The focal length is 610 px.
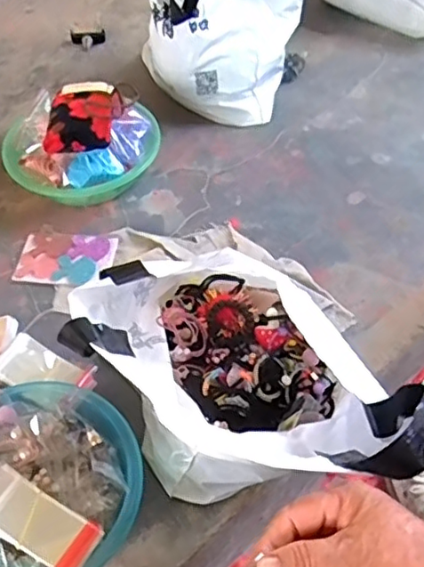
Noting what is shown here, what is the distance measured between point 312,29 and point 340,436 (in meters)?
1.036

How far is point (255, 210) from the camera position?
0.963 m

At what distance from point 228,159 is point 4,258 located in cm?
40.7

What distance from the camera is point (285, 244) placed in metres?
0.918

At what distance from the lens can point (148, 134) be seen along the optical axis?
3.120 ft

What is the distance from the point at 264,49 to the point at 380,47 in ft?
1.062

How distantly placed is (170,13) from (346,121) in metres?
0.358

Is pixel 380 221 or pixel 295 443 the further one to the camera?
pixel 380 221

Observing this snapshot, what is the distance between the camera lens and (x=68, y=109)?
2.959ft

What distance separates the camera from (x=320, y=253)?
0.902 meters

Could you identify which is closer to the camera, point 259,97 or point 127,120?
point 127,120

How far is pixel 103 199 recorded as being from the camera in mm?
948

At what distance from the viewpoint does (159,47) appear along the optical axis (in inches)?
40.99

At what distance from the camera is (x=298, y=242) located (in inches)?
36.20

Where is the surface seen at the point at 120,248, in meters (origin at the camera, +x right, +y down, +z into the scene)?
(-0.136, -0.051, 0.901)

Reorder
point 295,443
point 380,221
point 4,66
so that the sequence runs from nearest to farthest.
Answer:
point 295,443, point 380,221, point 4,66

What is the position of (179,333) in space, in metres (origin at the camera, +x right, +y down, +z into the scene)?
(-0.038, 0.057, 0.693)

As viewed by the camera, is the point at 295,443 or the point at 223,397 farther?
the point at 223,397

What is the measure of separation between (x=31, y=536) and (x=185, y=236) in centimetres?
49.2

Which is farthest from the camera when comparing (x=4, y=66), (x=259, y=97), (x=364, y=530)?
(x=4, y=66)

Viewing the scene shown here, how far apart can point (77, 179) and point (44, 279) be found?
159 mm

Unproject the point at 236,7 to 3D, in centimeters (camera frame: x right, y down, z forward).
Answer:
(4.1, -47.1, 105.7)

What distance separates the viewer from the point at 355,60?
1.240 meters
